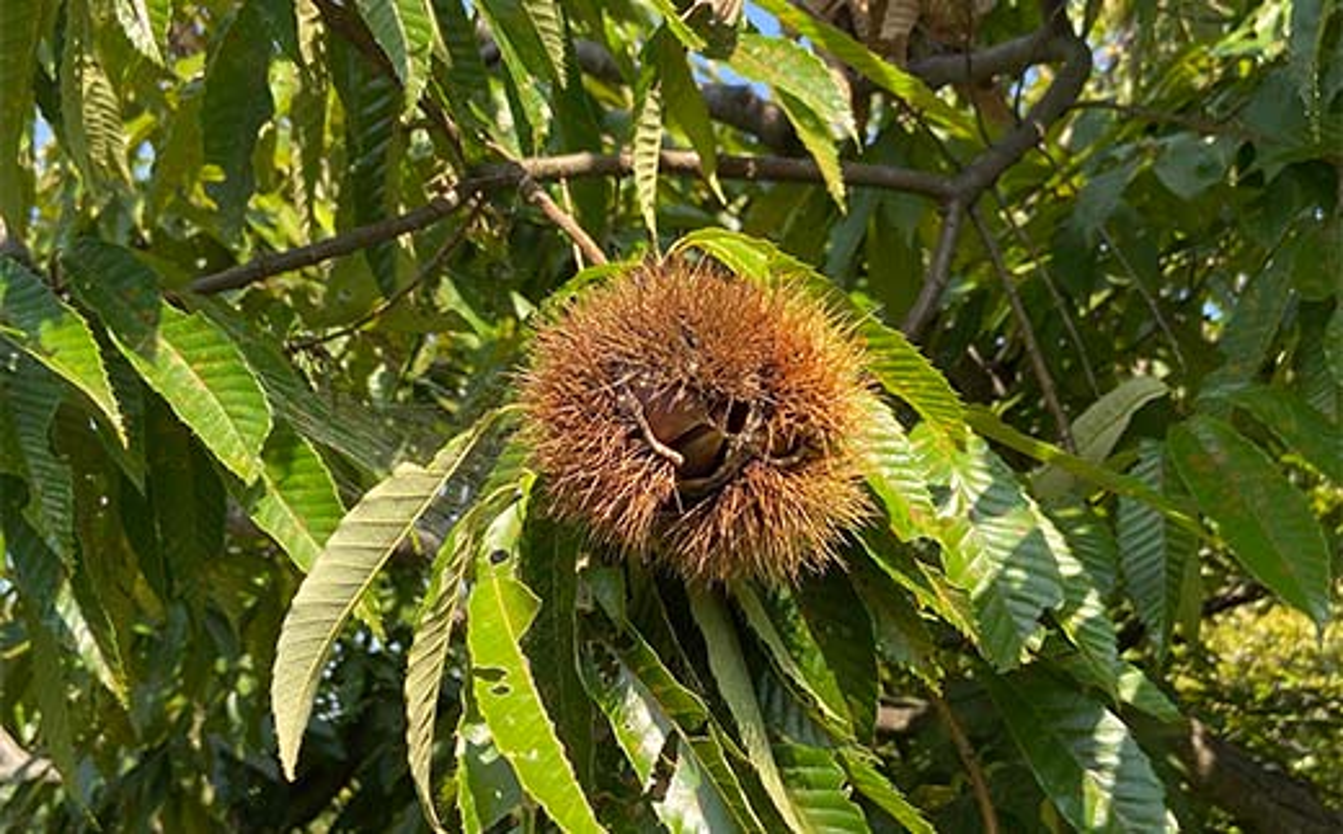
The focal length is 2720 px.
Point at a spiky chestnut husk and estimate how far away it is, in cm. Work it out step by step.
Location: (701, 422)
Edge pixels: (533, 344), (866, 499)
Apparent size = √((866 - 533)² + (499 - 344)²) = 367 px
Actual size ≈ 9.0 cm
Depth = focal length × actual size / apparent size = 2720 × 9.0 / 367 = 66.7 cm
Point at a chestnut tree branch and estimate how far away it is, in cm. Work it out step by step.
Location: (553, 171)
Edge pixels: (192, 285), (941, 176)
Apparent size = √((941 - 192)² + (285 - 176)²) = 757 px
Actual size ≈ 23.6 cm
Depth = focal length × actual size / apparent size = 2720 × 23.6 / 757 = 84.8 cm
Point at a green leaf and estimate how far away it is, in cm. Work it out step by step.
Location: (352, 582)
Edge pixels: (280, 760), (486, 417)
Apparent size = √((486 - 280)² + (760 - 417)²) = 400 px
Actual size ≈ 9.4 cm
Depth = focal length × actual size / apparent size = 2720 × 9.4 / 400 = 63.9 cm
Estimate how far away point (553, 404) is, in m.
0.676
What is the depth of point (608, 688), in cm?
65.0
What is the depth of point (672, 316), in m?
0.670
